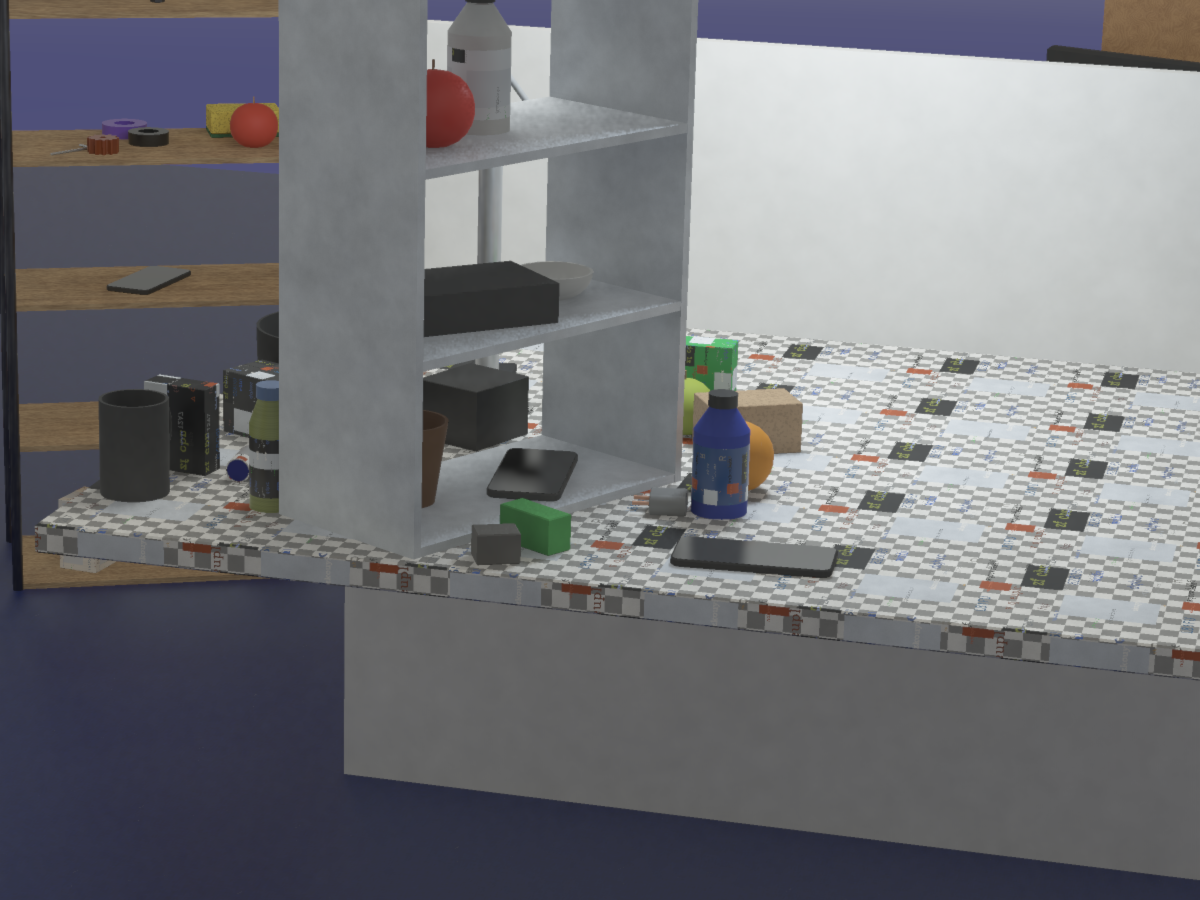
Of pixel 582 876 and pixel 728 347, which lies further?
pixel 582 876

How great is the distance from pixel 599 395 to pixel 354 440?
0.379 metres

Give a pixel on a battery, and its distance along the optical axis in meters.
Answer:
(239, 466), 3.297 meters

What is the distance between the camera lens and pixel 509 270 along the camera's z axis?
3.222 m

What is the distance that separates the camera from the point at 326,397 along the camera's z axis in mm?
3121

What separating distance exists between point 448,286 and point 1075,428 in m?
0.820

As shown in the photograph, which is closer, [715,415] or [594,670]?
[715,415]

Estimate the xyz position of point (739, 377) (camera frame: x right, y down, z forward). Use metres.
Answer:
(0.163, -0.085, 3.756)

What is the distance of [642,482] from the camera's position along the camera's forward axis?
3309 mm

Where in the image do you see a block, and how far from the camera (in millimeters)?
(538,526), 3100 millimeters

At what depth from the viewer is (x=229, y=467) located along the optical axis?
129.89 inches

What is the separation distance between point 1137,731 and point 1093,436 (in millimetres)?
566

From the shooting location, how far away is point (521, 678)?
13.647 ft

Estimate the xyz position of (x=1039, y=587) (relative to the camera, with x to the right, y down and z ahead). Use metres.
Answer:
(0.418, 0.131, 3.050)

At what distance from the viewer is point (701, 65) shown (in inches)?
152.80

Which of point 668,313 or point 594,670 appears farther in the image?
point 594,670

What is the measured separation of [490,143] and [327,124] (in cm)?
16.6

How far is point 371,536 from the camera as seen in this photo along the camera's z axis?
10.219ft

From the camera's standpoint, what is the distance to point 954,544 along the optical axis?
3.170 meters
